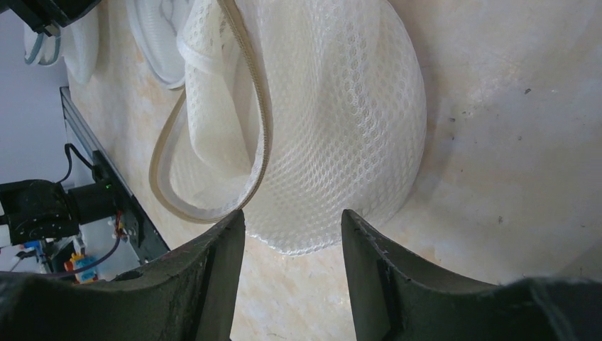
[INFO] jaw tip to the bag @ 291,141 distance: 5 cm
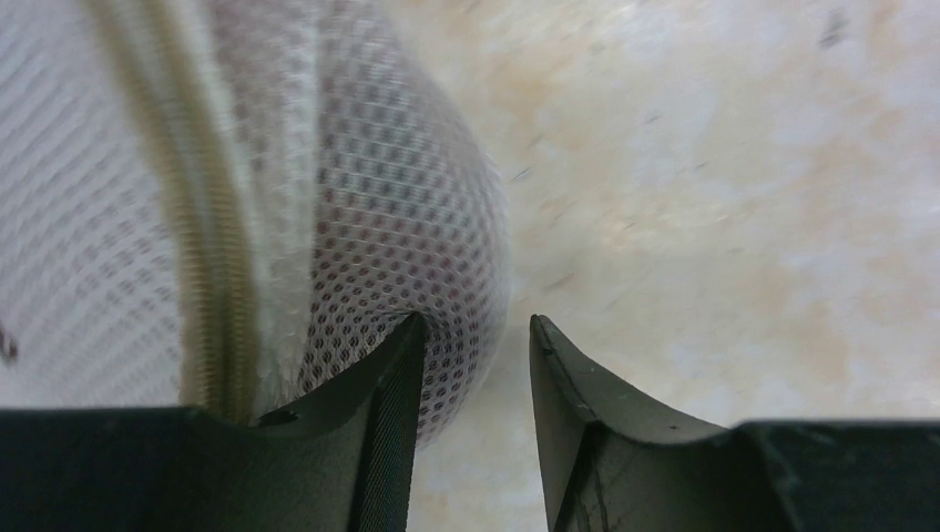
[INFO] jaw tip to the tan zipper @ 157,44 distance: 15 cm
